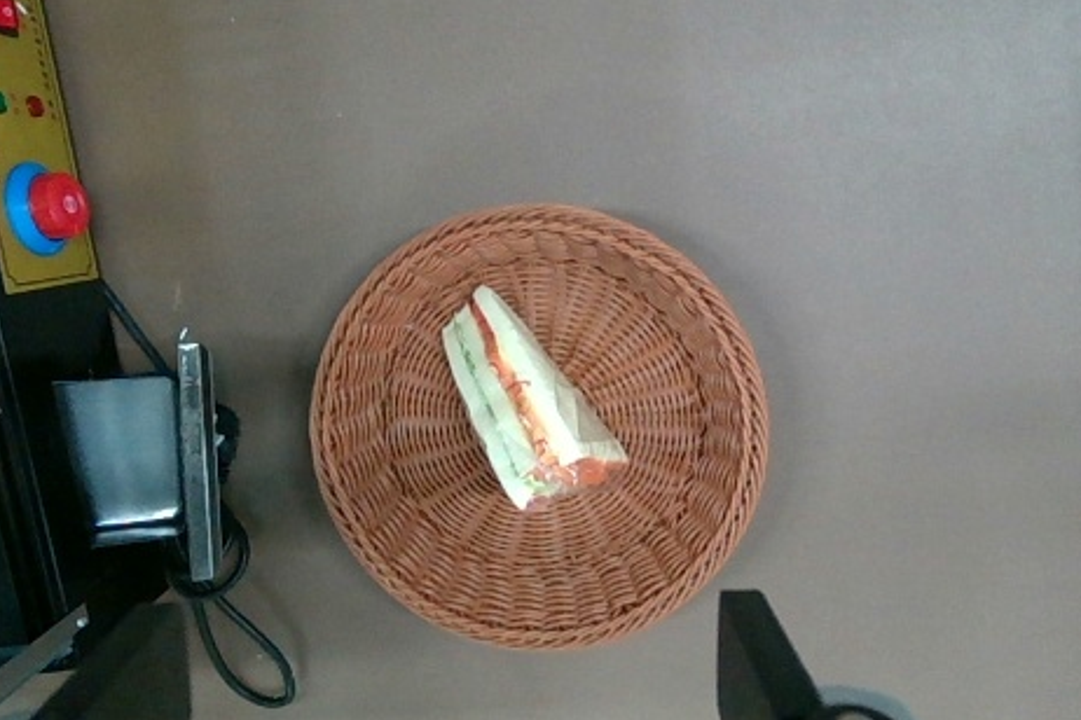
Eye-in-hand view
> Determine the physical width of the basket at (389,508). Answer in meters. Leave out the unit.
0.291
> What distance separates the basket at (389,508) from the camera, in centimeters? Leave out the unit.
61.7
